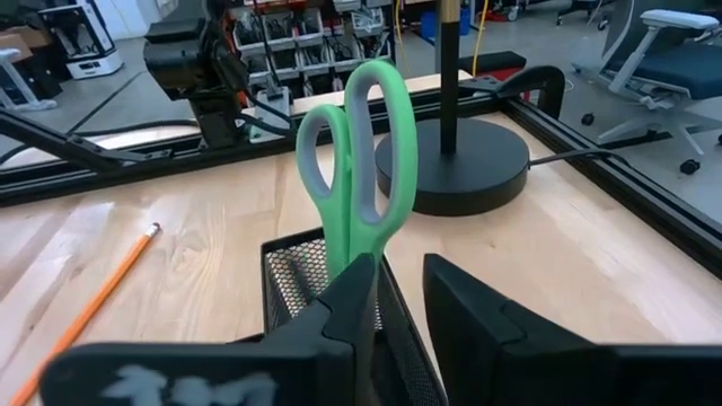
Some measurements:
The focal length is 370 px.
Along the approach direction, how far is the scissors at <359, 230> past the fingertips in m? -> 0.04 m
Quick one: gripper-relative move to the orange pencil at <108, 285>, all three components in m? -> Left: 0.22 m / down: 0.11 m / forward: 0.16 m
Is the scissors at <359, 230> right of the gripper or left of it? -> Left
